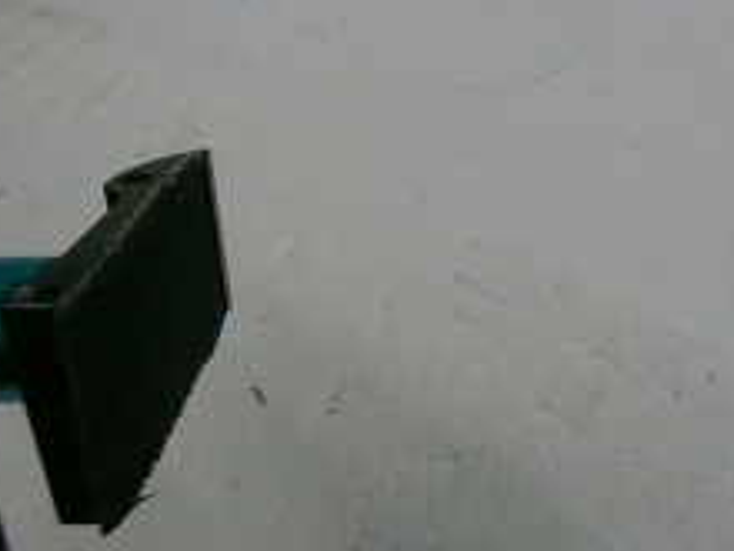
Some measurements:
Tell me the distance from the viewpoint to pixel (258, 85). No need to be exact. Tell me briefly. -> Somewhere near 22 cm.
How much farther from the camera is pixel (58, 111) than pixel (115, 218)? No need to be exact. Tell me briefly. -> Just about 13 cm.
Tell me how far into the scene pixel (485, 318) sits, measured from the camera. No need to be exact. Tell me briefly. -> 18 cm from the camera.
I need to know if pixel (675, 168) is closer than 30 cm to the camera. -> Yes.
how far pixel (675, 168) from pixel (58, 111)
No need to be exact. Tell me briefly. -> Roughly 18 cm.
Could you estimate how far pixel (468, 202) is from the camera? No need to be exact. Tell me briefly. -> 20 cm.
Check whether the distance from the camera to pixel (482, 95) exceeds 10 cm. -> Yes.
